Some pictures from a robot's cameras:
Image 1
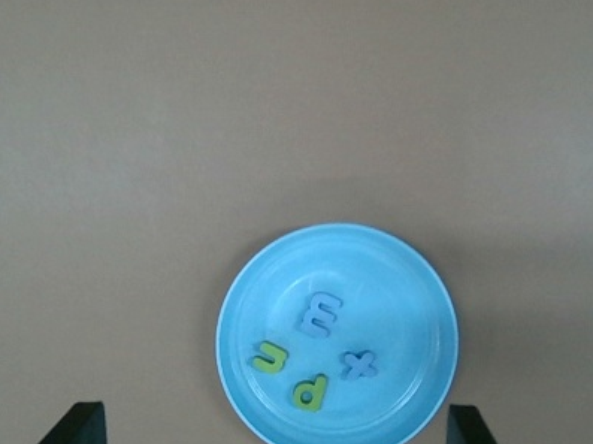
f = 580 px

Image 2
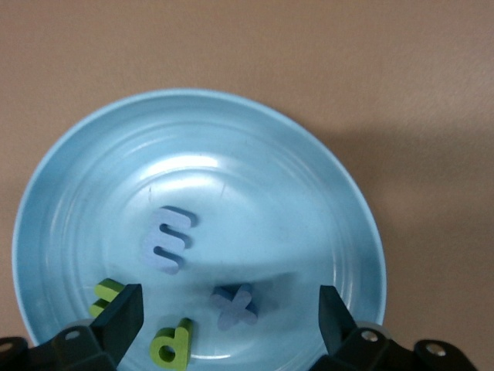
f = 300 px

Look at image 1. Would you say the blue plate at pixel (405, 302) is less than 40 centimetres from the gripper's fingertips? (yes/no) yes
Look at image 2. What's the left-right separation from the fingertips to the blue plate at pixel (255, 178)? right 1.3 centimetres
